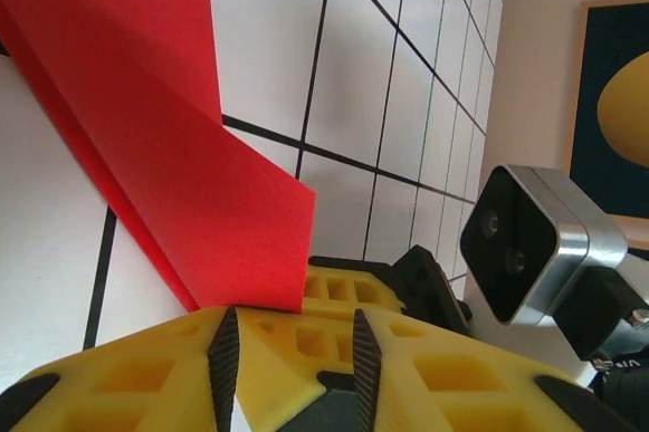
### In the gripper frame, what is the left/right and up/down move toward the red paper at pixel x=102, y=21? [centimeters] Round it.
5 centimeters to the left and 5 centimeters up

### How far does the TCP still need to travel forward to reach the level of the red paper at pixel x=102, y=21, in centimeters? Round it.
6 centimeters

